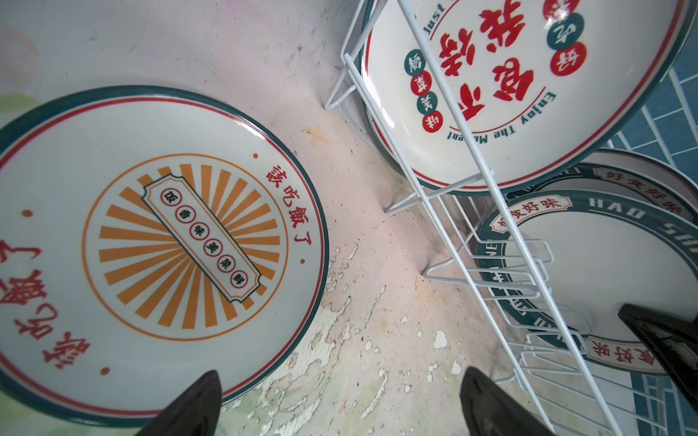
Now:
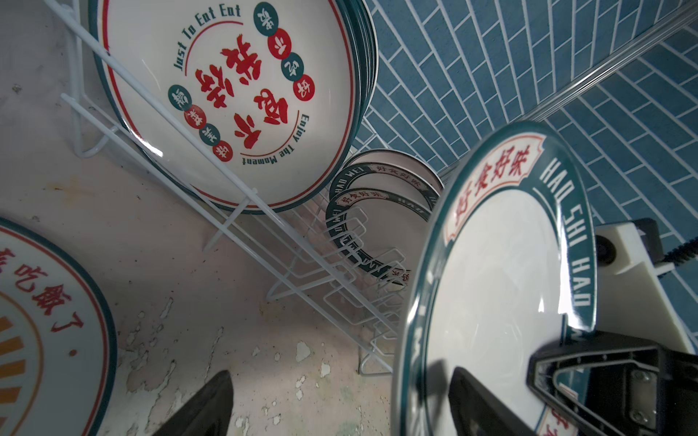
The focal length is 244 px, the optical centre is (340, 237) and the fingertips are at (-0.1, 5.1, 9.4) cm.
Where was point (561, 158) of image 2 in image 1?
out of view
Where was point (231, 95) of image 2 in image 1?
[469, 63]
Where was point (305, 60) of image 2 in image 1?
[588, 22]
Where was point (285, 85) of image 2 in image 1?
[542, 55]
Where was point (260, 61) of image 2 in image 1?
[522, 25]
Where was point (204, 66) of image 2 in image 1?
[454, 30]
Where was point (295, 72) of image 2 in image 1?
[565, 39]
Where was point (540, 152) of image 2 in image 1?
out of view
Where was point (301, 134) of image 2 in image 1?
[534, 116]
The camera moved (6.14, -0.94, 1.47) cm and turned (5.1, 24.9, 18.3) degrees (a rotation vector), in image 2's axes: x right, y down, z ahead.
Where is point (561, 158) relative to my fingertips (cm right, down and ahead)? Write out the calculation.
In image 1: out of view, so can't triangulate
Depth by eye ≈ 12.8 cm
Right of the camera ≈ 11.6 cm
Down from the camera ≈ -3.9 cm
Offset = (right, down, depth) - fingertips = (11.6, -3.9, 12.8) - (-0.1, 5.1, 9.4) = (11.7, -9.0, 3.4) cm
Between the fingers? no
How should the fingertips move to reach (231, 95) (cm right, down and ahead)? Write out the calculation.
In image 1: (469, 63)
Lens distortion: small
Corrected for the turn = (469, 63) rotated by (-5.1, -24.9, -18.3) degrees = (302, 93)
Disparity in x = 302 - 231 = 71 px
Pixels from centre = 302 - 340 = -38 px
Depth = (focal length * move right - pixels from centre * move ahead) / disparity = (244 * 6.14 - (-38) * 1.47) / 71 = (1498.16 - (-55.86)) / 71 = 1554.02 / 71 = 21.9 cm
Right of the camera ≈ -9.8 cm
Down from the camera ≈ -11.9 cm
Offset = (right, down, depth) - fingertips = (-9.8, -11.9, 21.9) - (-0.1, 5.1, 9.4) = (-9.7, -17.0, 12.5) cm
Between the fingers? no
